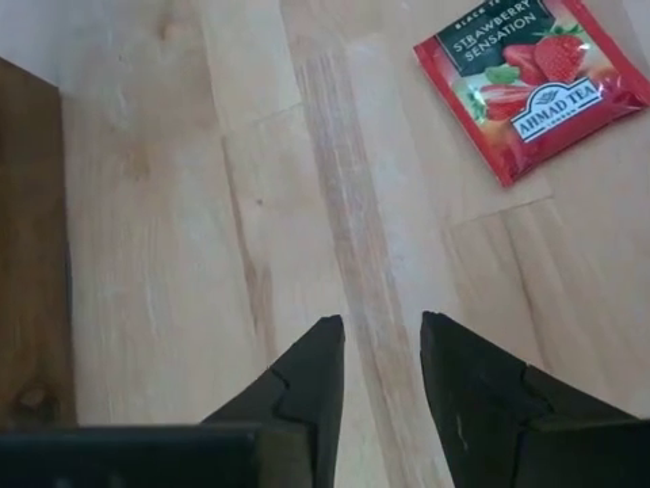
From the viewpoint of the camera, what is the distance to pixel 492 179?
180mm

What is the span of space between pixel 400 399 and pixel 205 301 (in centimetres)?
10.6

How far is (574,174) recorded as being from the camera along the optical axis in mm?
169

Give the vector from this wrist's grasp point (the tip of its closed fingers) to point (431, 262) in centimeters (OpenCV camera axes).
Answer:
(3.2, -1.2, 7.5)

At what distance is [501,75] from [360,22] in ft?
0.245

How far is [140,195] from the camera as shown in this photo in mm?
245

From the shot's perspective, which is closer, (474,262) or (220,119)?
(474,262)

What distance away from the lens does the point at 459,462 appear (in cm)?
7.9

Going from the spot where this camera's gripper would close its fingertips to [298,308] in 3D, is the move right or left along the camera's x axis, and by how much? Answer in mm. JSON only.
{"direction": "left", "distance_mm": 25}

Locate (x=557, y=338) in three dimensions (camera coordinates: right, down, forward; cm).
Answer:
(8.9, 3.6, 16.4)

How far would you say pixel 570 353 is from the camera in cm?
16.1

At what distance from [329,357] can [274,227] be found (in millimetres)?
138

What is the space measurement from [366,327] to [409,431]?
4.6 cm

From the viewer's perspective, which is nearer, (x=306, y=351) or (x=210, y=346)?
(x=306, y=351)

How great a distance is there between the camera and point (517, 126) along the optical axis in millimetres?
174

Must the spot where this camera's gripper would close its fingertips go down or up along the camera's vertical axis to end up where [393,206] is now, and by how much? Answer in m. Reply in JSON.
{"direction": "up", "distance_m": 0.037}

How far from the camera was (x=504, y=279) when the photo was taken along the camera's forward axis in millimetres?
173

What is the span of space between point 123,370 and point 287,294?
10.2 cm

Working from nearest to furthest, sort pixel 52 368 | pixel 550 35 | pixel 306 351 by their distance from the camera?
pixel 306 351 < pixel 550 35 < pixel 52 368

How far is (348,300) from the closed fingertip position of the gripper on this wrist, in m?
0.086

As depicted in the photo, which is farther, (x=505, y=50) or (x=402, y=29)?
(x=402, y=29)

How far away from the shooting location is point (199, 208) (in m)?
0.230

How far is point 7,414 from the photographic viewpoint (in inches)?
8.11

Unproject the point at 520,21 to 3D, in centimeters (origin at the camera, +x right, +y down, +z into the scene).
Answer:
(8.2, -9.3, 18.0)

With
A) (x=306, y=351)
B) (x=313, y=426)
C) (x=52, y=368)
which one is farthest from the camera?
(x=52, y=368)

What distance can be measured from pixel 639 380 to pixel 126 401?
23.2cm

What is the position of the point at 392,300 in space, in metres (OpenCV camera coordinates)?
(0.029, 0.024, 0.188)
